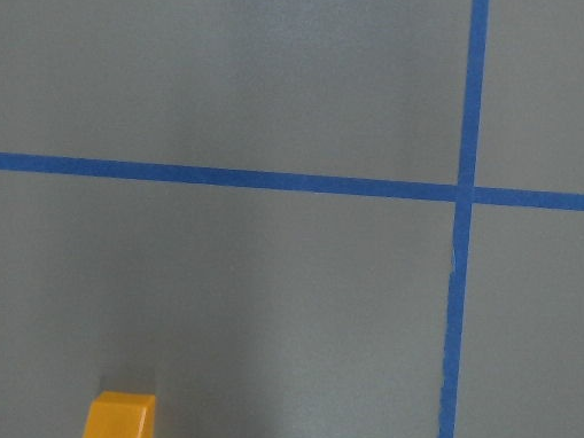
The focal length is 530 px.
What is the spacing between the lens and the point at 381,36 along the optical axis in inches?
12.11

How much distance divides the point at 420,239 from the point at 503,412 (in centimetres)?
11.4

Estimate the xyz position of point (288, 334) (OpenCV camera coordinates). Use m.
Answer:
(-0.002, 0.068, 0.311)

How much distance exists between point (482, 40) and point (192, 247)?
0.208 metres

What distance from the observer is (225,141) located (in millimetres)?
309

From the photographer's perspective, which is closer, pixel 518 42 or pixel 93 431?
pixel 93 431

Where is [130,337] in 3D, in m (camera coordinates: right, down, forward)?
(-0.094, 0.069, 0.312)

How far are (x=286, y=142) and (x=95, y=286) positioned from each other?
139mm

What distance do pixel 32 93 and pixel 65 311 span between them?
128mm

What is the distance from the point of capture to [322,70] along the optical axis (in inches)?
12.13

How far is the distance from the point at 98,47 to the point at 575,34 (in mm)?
278

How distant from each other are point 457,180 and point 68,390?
0.258m

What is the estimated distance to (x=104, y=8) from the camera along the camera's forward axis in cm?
30.8

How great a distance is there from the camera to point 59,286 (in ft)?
1.021

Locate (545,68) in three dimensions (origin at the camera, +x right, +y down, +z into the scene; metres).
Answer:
(0.148, -0.088, 0.307)

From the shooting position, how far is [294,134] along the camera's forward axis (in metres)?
0.309

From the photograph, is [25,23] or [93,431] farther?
[25,23]

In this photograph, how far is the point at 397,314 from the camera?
310 mm

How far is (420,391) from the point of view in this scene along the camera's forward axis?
1.020ft

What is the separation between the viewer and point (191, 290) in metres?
0.311
